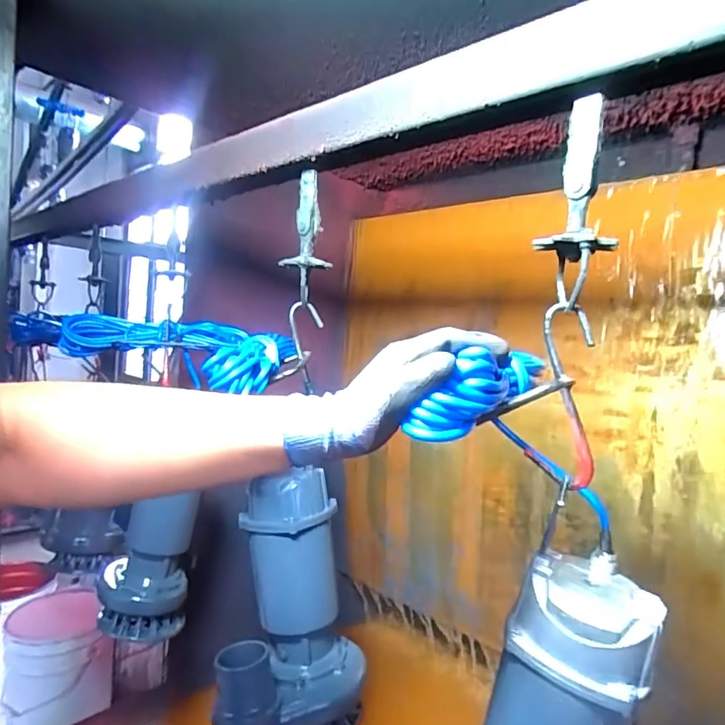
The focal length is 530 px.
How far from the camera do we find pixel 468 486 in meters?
1.419

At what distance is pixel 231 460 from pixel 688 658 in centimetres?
109.9

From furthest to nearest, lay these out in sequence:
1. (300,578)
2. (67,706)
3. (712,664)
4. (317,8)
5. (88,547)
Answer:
(67,706), (88,547), (712,664), (317,8), (300,578)

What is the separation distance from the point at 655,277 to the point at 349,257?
2.980 ft

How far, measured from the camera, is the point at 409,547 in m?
1.599

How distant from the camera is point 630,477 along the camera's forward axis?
3.813 feet

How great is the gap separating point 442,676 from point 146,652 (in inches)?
36.81

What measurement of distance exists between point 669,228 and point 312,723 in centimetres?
113.9

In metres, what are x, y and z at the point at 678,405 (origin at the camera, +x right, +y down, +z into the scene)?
(0.661, 0.090, 1.112)

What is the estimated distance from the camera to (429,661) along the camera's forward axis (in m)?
1.723

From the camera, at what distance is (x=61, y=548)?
1229 mm

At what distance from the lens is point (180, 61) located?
3.357 ft

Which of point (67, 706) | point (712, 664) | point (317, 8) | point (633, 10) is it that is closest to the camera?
point (633, 10)

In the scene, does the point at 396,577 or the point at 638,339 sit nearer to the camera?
the point at 638,339

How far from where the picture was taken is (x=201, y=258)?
65.94 inches

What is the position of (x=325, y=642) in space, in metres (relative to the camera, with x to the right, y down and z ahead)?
(-0.056, 0.423, 0.798)

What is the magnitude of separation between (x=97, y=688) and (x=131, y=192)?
1300 mm

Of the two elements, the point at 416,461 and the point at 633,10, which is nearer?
the point at 633,10

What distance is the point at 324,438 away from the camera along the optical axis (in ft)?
1.393

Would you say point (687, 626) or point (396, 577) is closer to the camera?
point (687, 626)

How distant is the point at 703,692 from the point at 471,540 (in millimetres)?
569

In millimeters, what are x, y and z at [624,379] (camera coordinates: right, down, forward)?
(580, 38, 1179)

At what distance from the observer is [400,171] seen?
1625 mm
